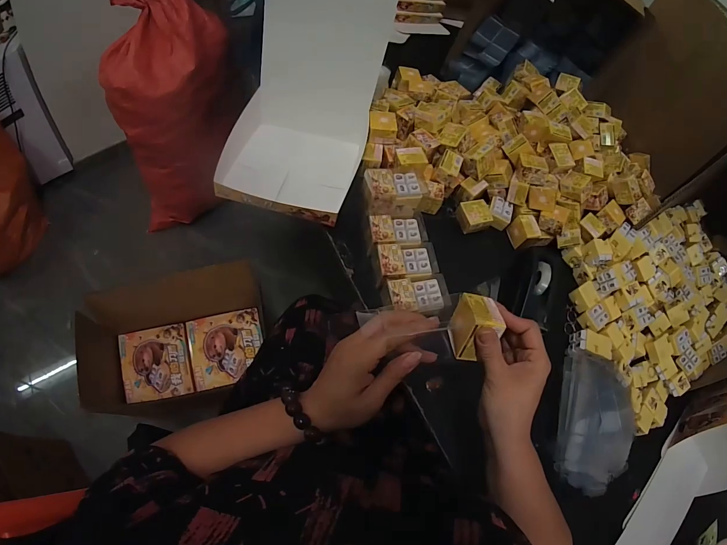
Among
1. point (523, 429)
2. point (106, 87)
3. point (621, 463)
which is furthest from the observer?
point (106, 87)

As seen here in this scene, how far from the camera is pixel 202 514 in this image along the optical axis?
18.5cm

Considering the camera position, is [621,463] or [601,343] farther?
[601,343]

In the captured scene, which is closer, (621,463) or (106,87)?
(621,463)

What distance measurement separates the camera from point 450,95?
24.65 inches

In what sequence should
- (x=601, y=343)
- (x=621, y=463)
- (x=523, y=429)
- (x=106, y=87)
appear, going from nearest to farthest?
1. (x=523, y=429)
2. (x=621, y=463)
3. (x=601, y=343)
4. (x=106, y=87)

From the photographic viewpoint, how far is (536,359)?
31.0 centimetres

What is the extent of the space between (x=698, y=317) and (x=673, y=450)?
27.6 centimetres

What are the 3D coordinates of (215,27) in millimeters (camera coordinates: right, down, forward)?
(-375, -602, 684)

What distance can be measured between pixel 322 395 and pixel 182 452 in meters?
0.172

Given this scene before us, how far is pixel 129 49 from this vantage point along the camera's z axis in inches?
24.02

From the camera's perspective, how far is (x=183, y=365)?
31.35 inches

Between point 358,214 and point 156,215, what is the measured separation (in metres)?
0.920

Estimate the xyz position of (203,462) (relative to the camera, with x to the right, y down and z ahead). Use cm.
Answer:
(-16.3, 18.8, 30.0)

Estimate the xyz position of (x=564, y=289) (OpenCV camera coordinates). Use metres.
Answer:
(0.359, 0.029, 0.578)

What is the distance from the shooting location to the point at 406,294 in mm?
488

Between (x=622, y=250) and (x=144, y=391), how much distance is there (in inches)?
43.27

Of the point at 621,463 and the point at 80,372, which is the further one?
the point at 80,372

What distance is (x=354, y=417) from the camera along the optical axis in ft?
1.004

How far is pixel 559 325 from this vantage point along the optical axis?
0.555 meters

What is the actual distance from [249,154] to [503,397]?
0.542m

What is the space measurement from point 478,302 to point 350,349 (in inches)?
5.15

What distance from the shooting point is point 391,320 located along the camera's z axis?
0.312m
